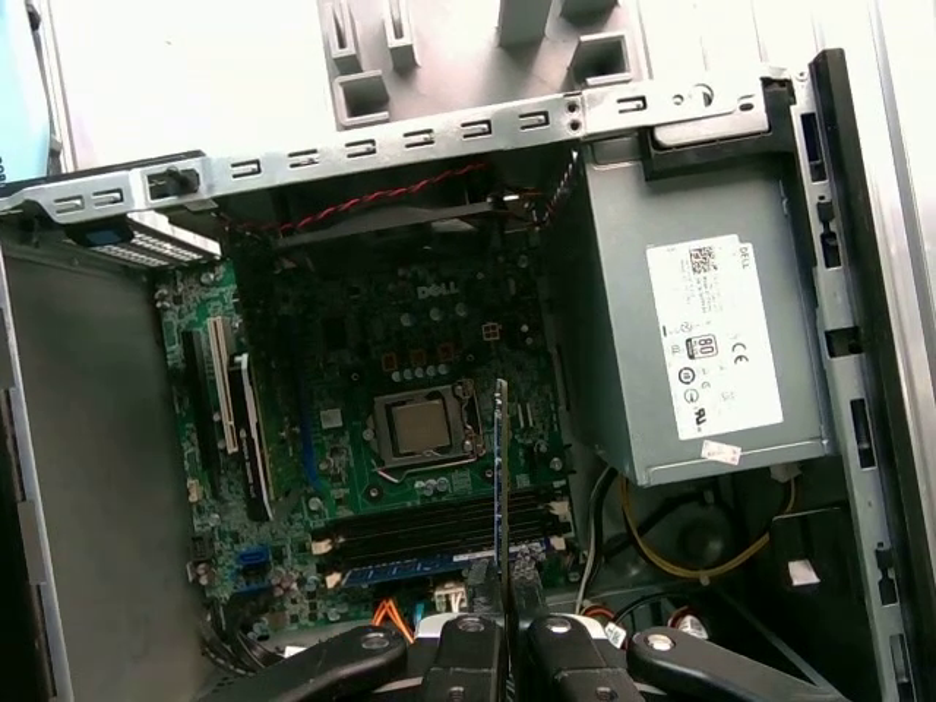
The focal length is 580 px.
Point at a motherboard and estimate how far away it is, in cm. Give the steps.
Pixel: (337, 379)
Opposite edges: (182, 444), (561, 398)
Size in the image = sqrt((561 - 182)^2 + (444 - 398)^2) = 382 px
True size ≈ 24.6 cm
Depth = focal length * true size / size in the image = 580 * 24.6 / 382 = 37.4 cm
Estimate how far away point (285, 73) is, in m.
0.386
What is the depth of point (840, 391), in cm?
22.1
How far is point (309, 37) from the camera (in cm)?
38.6
